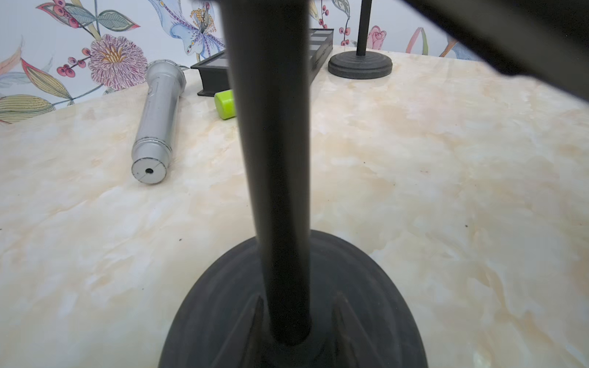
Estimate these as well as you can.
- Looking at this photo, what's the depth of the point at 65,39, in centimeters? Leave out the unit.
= 35.5
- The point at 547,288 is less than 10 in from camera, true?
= Yes
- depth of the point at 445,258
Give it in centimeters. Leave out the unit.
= 15.3
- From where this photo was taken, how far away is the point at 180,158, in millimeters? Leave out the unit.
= 243
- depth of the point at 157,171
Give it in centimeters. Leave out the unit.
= 20.7
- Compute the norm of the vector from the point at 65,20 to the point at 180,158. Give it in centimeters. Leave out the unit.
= 31.3
